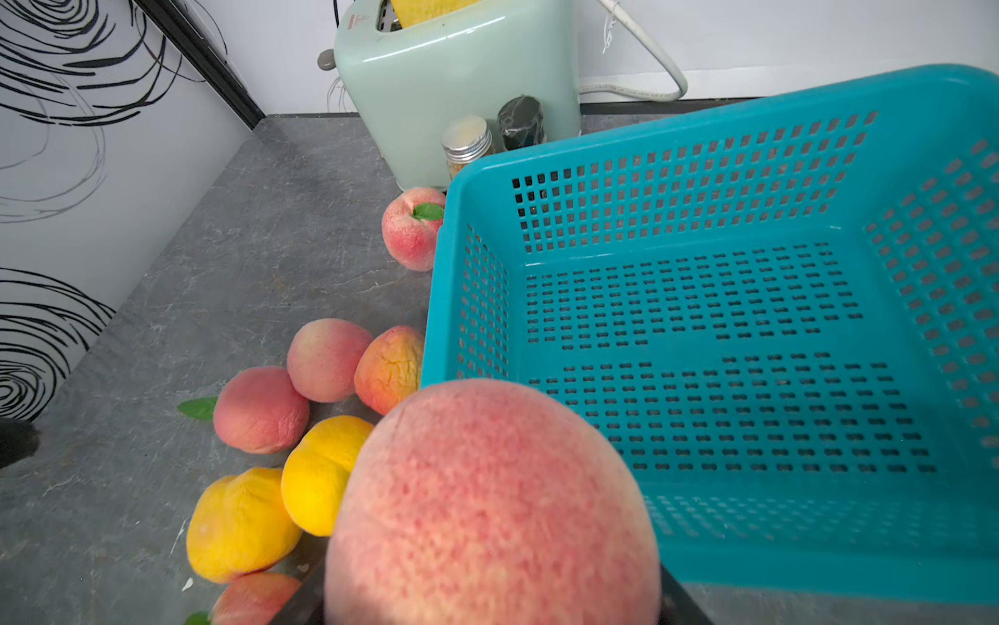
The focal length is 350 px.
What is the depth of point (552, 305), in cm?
33.0
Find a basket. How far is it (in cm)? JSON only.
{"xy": [730, 274], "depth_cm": 30.3}
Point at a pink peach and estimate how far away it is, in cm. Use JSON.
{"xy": [261, 411], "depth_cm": 29.2}
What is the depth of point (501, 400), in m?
0.08
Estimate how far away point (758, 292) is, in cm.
28.9
